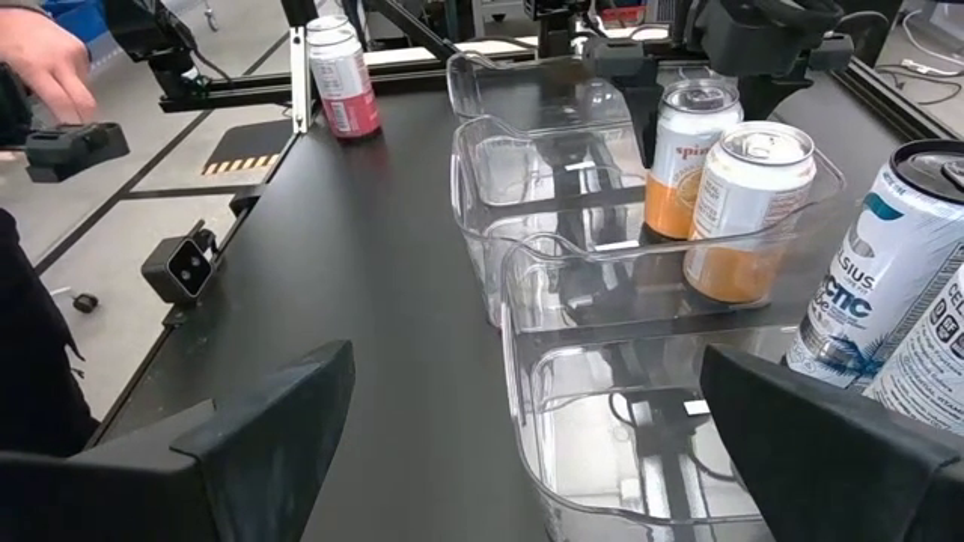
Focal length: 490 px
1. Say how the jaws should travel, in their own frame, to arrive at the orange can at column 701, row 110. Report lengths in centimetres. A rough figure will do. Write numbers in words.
Right fifteen centimetres, up four centimetres, forward twenty-eight centimetres
